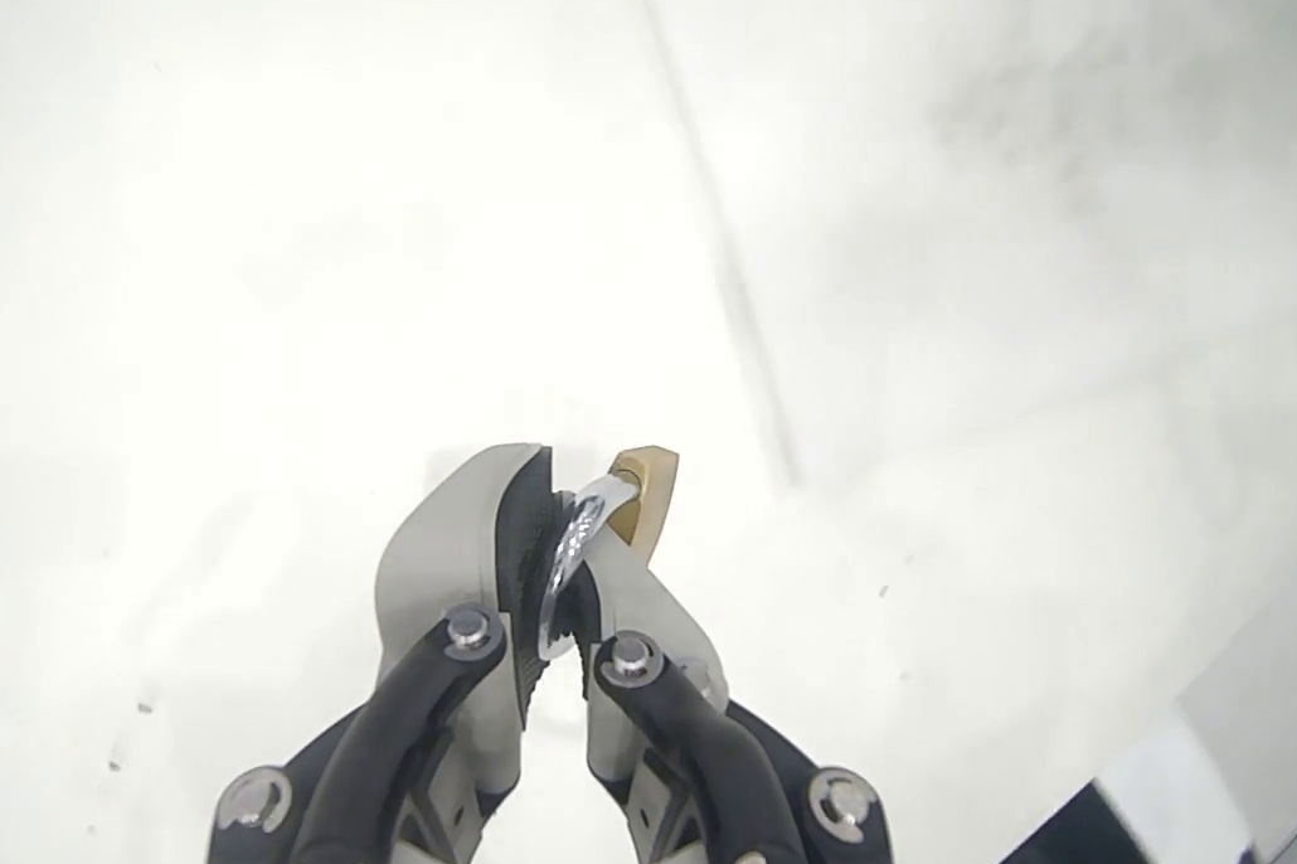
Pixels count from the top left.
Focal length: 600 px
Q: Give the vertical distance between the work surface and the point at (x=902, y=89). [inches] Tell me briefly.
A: Its height is 0.0 inches.
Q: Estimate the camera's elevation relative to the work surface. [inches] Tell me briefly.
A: It's 8.1 inches up.
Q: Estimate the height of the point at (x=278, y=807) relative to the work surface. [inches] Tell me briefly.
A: It's 5.2 inches up.
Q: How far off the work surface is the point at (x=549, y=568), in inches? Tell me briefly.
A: It's 3.5 inches up.
